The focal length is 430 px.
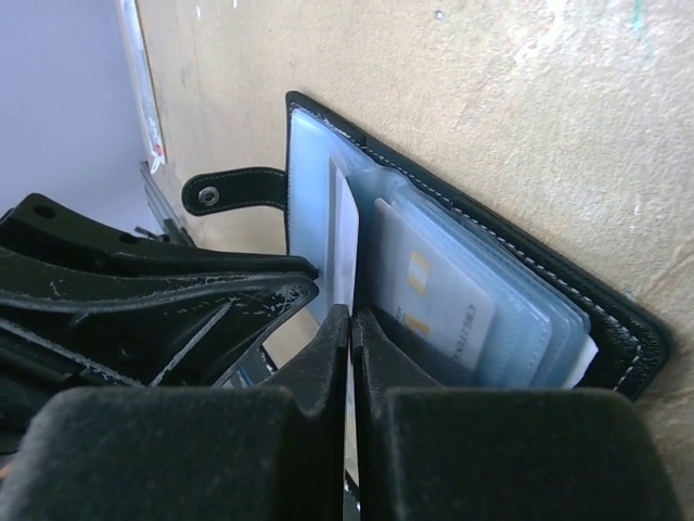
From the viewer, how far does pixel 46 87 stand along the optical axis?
0.59 m

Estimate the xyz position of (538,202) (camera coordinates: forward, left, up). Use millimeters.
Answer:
(94, -41, 14)

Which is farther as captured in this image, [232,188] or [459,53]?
[232,188]

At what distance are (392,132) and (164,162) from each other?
454 millimetres

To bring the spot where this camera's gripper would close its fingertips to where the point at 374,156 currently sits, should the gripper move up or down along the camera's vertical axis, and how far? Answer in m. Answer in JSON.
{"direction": "up", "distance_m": 0.051}

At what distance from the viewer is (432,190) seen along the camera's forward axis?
0.12m

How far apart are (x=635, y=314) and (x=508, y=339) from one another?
0.03 metres

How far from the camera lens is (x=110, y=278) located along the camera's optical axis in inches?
6.14

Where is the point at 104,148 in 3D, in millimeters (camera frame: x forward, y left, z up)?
(666, 395, 187)

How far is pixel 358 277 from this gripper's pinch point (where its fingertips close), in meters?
0.01

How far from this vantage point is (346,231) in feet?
0.48

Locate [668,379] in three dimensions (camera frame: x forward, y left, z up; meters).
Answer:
(0.079, -0.059, -0.021)

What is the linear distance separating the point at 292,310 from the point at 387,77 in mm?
102

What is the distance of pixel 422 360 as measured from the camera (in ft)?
0.42

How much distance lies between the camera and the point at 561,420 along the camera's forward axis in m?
0.03

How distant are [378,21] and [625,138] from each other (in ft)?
0.27

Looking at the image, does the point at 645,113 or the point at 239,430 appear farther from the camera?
the point at 645,113

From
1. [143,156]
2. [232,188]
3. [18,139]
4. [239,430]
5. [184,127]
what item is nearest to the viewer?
[239,430]

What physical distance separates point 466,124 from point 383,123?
0.04m

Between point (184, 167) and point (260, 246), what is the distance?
0.20 meters

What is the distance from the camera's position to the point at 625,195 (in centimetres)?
7.8

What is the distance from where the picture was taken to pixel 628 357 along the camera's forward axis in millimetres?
80

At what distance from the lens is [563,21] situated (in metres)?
0.08

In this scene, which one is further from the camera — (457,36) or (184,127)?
(184,127)

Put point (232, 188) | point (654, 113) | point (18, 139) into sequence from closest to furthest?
point (654, 113) → point (232, 188) → point (18, 139)

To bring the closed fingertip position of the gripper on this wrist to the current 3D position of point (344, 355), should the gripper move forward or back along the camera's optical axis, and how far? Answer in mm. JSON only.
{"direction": "back", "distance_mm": 54}

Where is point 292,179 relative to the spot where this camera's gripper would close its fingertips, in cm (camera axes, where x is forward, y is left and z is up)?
(3.3, 2.5, 5.3)
